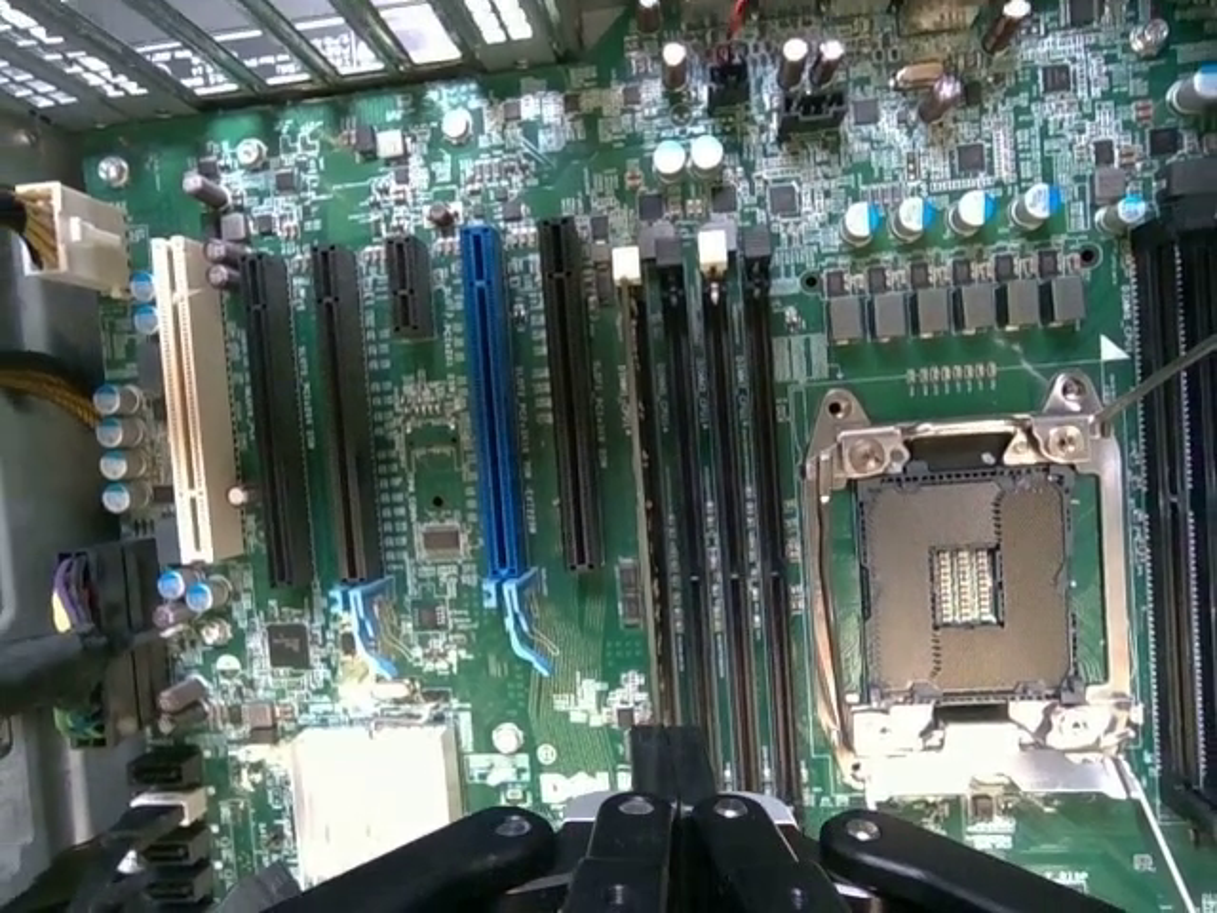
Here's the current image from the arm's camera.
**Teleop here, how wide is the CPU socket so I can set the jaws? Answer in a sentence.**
From the image, the width of the CPU socket is estimated at 0.077m.

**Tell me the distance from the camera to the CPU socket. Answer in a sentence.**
Along the camera's viewing axis, the CPU socket is 0.188m out.

